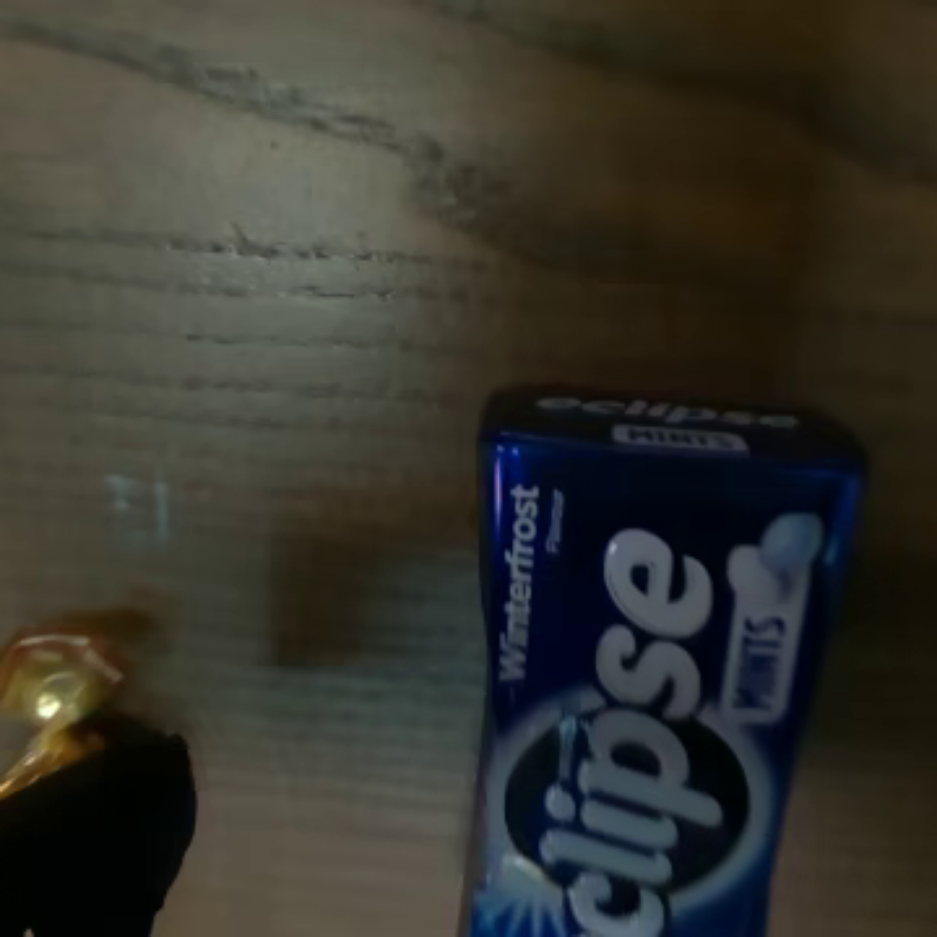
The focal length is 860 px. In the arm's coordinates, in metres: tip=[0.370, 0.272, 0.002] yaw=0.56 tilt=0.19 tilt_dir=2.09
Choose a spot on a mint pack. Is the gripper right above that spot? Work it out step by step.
Mint pack: at (605, 873)
Going straight down, the gripper lands at: (602, 738)
Offset right in the image ≈ 0.000 m
Offset up in the image ≈ -0.007 m
Image right, in the arm's axes = (cos(yaw), sin(yaw)) = (cos(0.56), sin(0.56)) = (0.847, 0.531)
Image up, in the arm's axes = (-sin(yaw), cos(yaw)) = (-0.531, 0.847)
Move = offset right × image right + offset up × image up = 0.000 × (0.847, 0.531) + (-0.007) × (-0.531, 0.847) = (0.004, -0.006) m
New position = tip + move = (0.370, 0.272) + (0.004, -0.006) = (0.374, 0.266) m
Length of the move = √(0.004² + (-0.006)²) = 0.007 m
Lined up (within 0.02 m)? 0.007 < 0.02, so yes
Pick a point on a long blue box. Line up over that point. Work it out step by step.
Long blue box: at (657, 704)
Going straight down, the gripper lands at: (602, 738)
Offset right in the image ≈ 0.005 m
Offset up in the image ≈ 0.013 m
Image right, in the arm's axes = (cos(yaw), sin(yaw)) = (cos(0.56), sin(0.56)) = (0.847, 0.531)
Image up, in the arm's axes = (-sin(yaw), cos(yaw)) = (-0.531, 0.847)
Move = offset right × image right + offset up × image up = 0.005 × (0.847, 0.531) + 0.013 × (-0.531, 0.847) = (-0.003, 0.014) m
New position = tip + move = (0.370, 0.272) + (-0.003, 0.014) = (0.367, 0.286) m
Length of the move = √((-0.003)² + 0.014²) = 0.014 m
Lined up to begin with (within 0.02 m)? 0.014 < 0.02, so yes
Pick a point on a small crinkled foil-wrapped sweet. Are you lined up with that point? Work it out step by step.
Small crinkled foil-wrapped sweet: at (61, 683)
Going straight down, the gripper lands at: (602, 738)
Offset right in the image ≈ -0.070 m
Offset up in the image ≈ 0.000 m
Image right, in the arm's axes = (cos(yaw), sin(yaw)) = (cos(0.56), sin(0.56)) = (0.847, 0.531)
Image up, in the arm's axes = (-sin(yaw), cos(yaw)) = (-0.531, 0.847)
Move = offset right × image right + offset up × image up = -0.070 × (0.847, 0.531) + 0.000 × (-0.531, 0.847) = (-0.059, -0.037) m
New position = tip + move = (0.370, 0.272) + (-0.059, -0.037) = (0.311, 0.235) m
Length of the move = √((-0.059)² + (-0.037)²) = 0.070 m
Lined up (within 0.02 m)? 0.070 ≥ 0.02, so no
